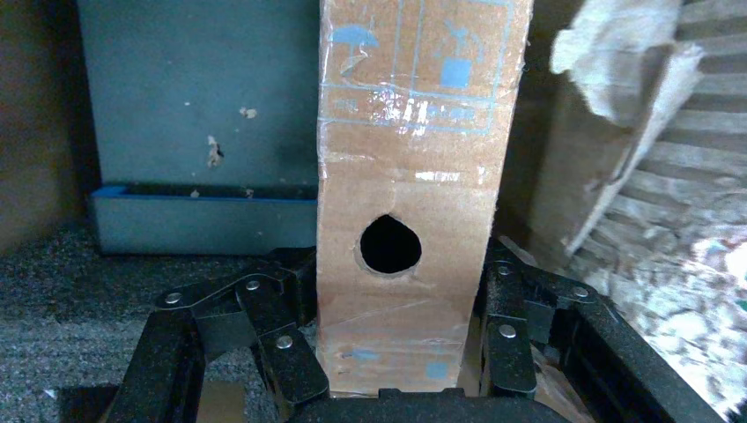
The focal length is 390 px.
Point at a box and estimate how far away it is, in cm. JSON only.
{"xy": [421, 56], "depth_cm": 9.7}
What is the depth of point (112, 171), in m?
0.26
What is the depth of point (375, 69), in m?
0.10
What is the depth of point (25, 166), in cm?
24.7
